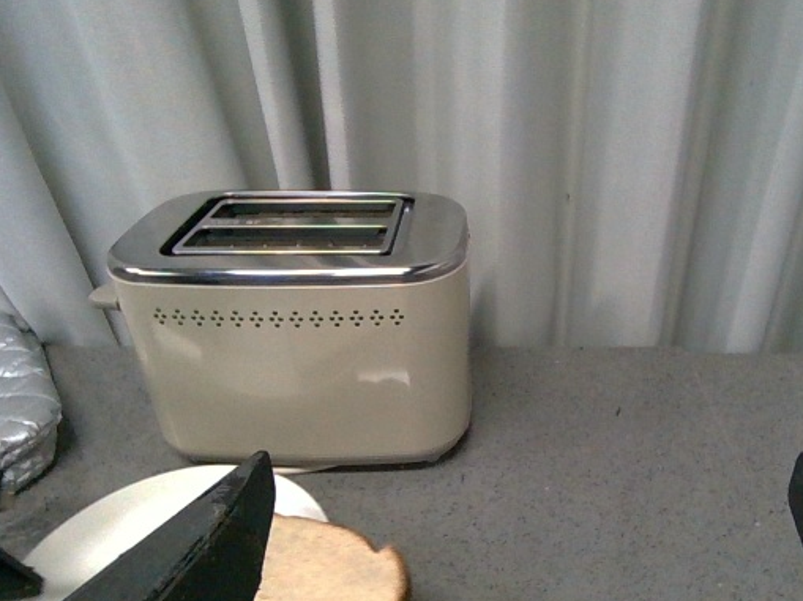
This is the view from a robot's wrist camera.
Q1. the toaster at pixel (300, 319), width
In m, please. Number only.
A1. 0.235

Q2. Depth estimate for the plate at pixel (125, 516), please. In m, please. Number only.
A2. 0.444

